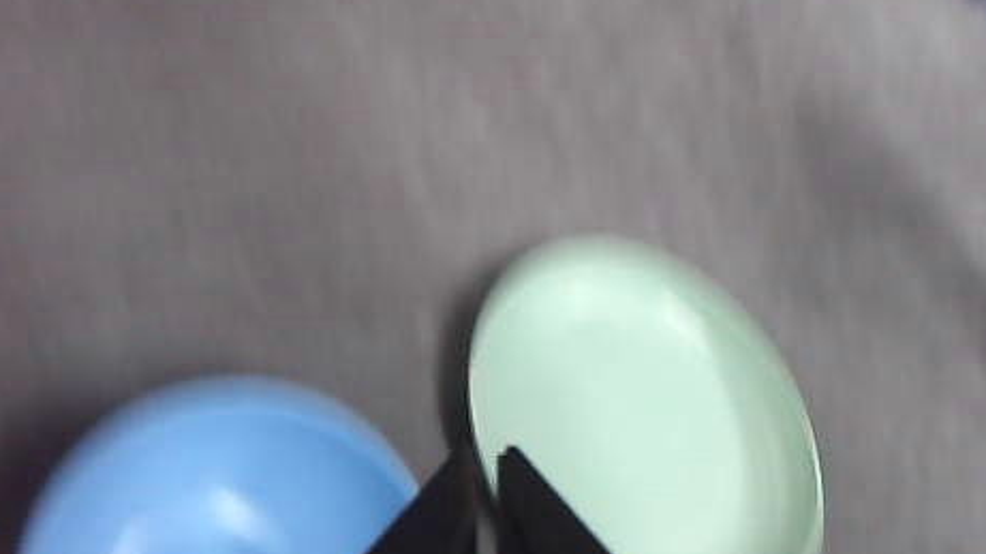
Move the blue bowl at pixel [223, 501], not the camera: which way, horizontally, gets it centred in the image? Right
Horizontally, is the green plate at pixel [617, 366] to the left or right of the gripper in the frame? Right
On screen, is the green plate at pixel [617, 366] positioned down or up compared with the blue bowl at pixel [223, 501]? Up
